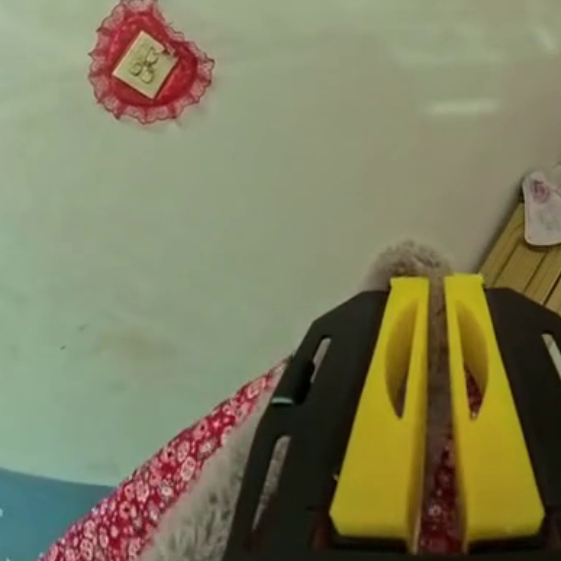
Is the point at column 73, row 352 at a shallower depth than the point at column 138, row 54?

no

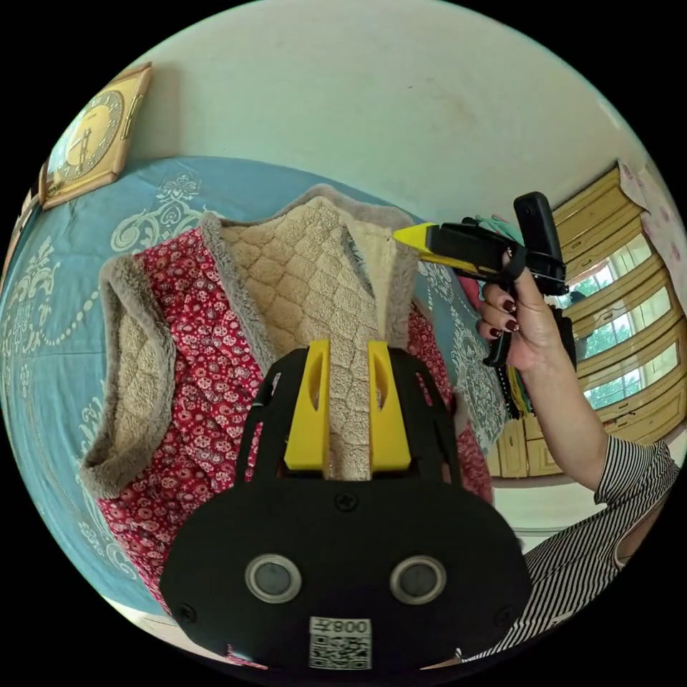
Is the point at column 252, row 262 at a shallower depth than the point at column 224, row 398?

no

